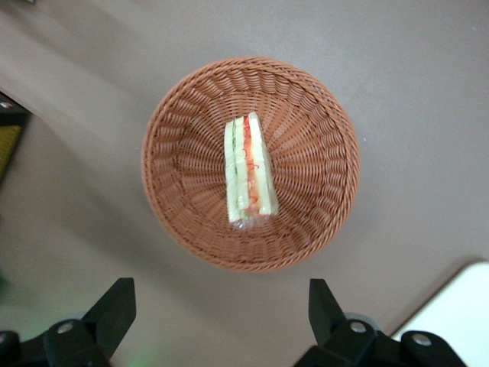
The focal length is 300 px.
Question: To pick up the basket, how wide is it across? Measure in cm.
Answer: 28.9 cm

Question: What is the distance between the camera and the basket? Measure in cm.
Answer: 42.8 cm

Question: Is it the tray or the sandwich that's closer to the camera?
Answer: the sandwich

